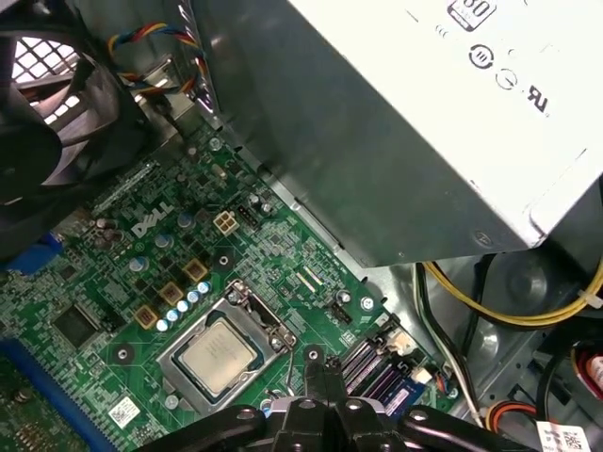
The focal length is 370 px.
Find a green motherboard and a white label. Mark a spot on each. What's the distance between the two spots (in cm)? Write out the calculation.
Green motherboard: at (191, 218), depth ≈ 20.9 cm
White label: at (124, 411), depth ≈ 19.6 cm
Offset across the image ≈ 10.8 cm
Depth offset = 20.9 - 19.6 = 1.3 cm
Straight-line distance = sqrt(offset across the image^2 + depth offset^2) = sqrt(10.8^2 + 1.3^2) = 10.9 cm
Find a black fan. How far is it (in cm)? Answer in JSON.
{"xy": [55, 164], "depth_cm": 13.1}
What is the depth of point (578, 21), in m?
0.092
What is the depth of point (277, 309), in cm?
21.1
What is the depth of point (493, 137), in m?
0.086
